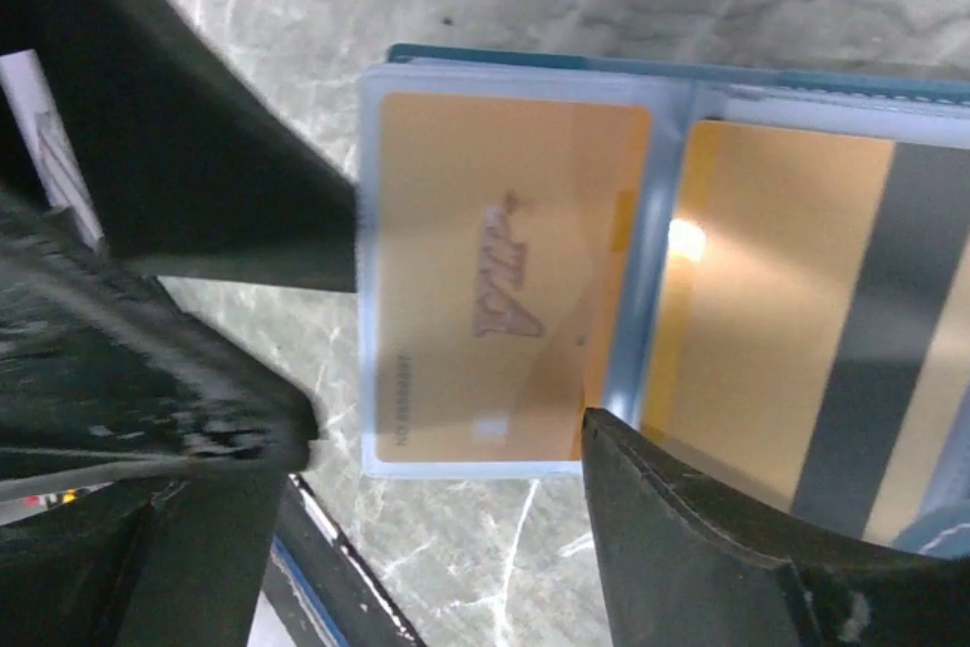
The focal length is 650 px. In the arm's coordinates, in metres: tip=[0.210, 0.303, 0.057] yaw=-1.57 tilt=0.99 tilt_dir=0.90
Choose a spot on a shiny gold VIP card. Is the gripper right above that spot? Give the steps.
Shiny gold VIP card: pixel (509, 173)
Where the gripper would land: (433, 418)
Offset right in the picture ≈ 0.016 m
Offset up in the picture ≈ 0.055 m
Picture right, in the arm's axes = (cos(yaw), sin(yaw)) = (cos(-1.57), sin(-1.57)) = (0.001, -1.000)
Picture up, in the arm's axes = (-sin(yaw), cos(yaw)) = (1.000, 0.001)
Move = offset right × picture right + offset up × picture up = 0.016 × (0.001, -1.000) + 0.055 × (1.000, 0.001) = (0.055, -0.016) m
Target = tip + move = (0.210, 0.303) + (0.055, -0.016) = (0.265, 0.287) m
Length of the move = √(0.055² + (-0.016)²) = 0.057 m
Lined up (within 0.02 m)? 0.057 ≥ 0.02, so no
